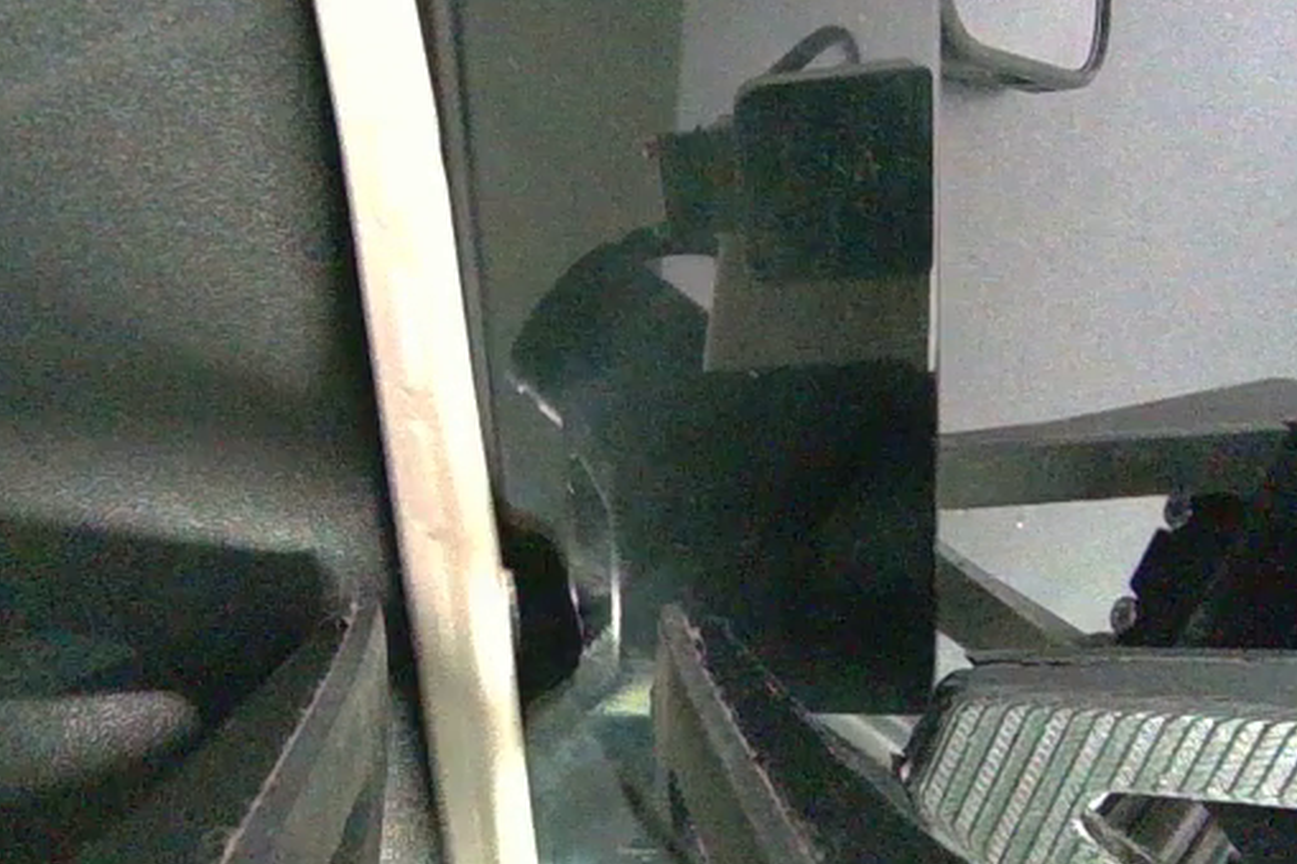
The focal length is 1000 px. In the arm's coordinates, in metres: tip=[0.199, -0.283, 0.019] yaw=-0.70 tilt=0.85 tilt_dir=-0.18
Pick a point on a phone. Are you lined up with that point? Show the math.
Phone: at (714, 90)
Going straight down, the gripper lands at: (518, 671)
Offset right in the image ≈ 0.020 m
Offset up in the image ≈ 0.056 m
Image right, in the arm's axes = (cos(yaw), sin(yaw)) = (cos(-0.70), sin(-0.70)) = (0.765, -0.644)
Image up, in the arm's axes = (-sin(yaw), cos(yaw)) = (0.644, 0.765)
Move = offset right × image right + offset up × image up = 0.020 × (0.765, -0.644) + 0.056 × (0.644, 0.765) = (0.051, 0.030) m
New position = tip + move = (0.199, -0.283) + (0.051, 0.030) = (0.250, -0.253) m
Distance to move = √(0.051² + 0.030²) = 0.059 m
Lined up (within 0.02 m)? 0.059 ≥ 0.02, so no
